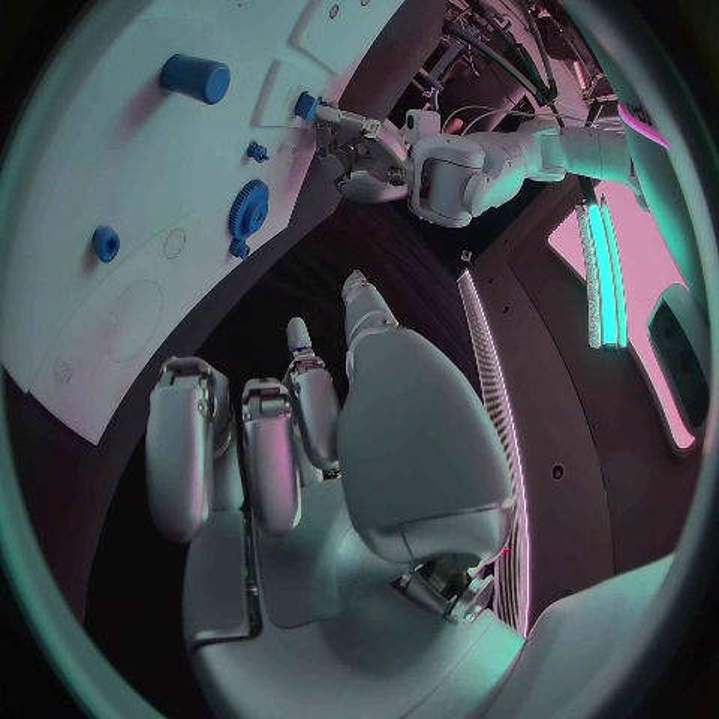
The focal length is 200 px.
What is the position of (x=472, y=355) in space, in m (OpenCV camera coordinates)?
(1.392, -0.024, 2.135)

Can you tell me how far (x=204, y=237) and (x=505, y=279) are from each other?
289.6 cm

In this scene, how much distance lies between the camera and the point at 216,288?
0.23 metres

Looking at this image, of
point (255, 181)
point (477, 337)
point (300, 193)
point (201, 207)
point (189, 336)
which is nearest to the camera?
point (201, 207)

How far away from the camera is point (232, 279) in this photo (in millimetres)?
270

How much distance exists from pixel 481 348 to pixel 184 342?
2648 millimetres

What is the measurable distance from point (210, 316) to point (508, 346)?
2470mm

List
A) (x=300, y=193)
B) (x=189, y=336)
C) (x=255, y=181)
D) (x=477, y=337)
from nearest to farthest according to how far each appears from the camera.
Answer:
(x=255, y=181), (x=189, y=336), (x=300, y=193), (x=477, y=337)

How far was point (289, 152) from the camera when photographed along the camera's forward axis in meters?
0.20

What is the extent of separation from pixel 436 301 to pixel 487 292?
41.59 inches

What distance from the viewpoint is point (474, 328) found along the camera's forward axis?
2358 mm

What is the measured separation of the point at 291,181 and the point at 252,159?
12.6 centimetres

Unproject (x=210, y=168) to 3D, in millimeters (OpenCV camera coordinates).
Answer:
(-114, -121, 109)

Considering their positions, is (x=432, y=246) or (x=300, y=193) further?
(x=432, y=246)

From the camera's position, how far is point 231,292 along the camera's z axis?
0.29 metres

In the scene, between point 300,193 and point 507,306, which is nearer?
point 300,193

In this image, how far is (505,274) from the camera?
206.8 centimetres

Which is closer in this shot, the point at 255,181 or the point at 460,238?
the point at 255,181

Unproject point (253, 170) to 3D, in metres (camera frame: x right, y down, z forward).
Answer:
(-0.105, -0.159, 0.162)

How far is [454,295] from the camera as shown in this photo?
97.03 inches

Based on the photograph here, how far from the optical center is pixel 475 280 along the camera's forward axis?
2546 mm

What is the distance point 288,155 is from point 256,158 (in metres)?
0.09

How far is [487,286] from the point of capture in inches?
91.34
